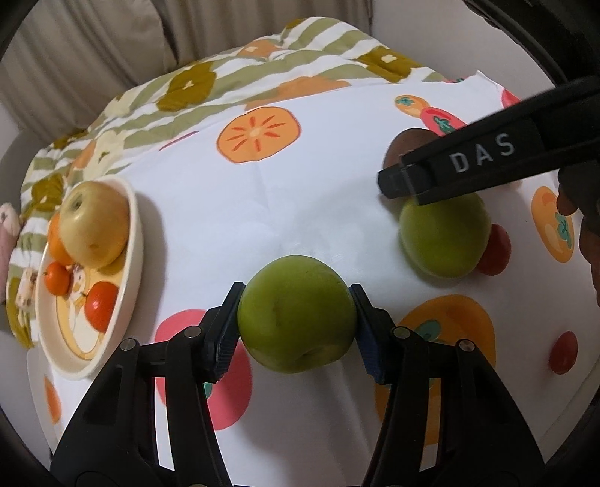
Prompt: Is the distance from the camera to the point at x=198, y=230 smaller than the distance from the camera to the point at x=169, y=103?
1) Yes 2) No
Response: 1

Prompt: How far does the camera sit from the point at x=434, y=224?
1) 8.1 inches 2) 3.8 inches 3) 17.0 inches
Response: 2

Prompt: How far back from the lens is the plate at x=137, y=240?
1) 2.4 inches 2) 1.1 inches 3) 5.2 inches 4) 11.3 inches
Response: 3

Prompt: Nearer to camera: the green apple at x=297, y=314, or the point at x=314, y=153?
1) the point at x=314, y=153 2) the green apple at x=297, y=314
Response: 2

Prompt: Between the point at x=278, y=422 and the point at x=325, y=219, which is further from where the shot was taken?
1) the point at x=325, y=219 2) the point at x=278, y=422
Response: 1

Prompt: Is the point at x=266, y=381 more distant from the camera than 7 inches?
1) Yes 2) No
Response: 2

